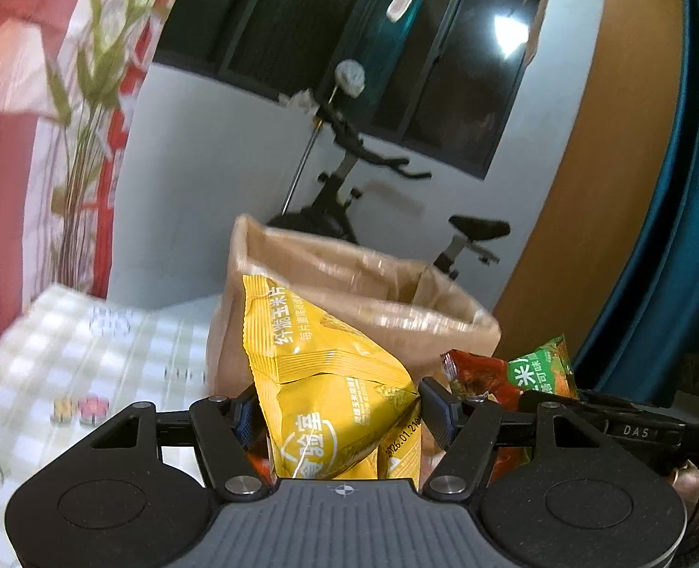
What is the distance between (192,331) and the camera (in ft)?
1.752

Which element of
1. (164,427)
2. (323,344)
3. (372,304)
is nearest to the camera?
(164,427)

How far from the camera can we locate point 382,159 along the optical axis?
114.8 centimetres

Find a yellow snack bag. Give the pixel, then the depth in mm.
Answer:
(333, 395), 111 mm

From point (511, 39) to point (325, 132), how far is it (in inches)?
45.09

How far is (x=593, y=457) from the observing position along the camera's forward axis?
0.186 ft

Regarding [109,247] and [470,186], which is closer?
[109,247]

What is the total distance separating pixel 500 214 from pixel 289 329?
147.5 cm

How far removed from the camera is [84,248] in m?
0.598

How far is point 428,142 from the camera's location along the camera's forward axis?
160.4 cm

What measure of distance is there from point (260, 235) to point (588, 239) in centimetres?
82.7

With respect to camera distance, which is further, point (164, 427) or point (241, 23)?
point (241, 23)

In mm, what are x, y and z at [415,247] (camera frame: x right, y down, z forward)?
(306, -172, 1587)

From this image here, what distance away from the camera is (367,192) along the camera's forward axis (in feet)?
5.452

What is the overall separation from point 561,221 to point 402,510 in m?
0.970

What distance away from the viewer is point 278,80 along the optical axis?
4.897 feet

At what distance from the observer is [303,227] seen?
4.992 ft

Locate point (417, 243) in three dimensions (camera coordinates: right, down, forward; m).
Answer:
(0.311, -0.189, 1.581)
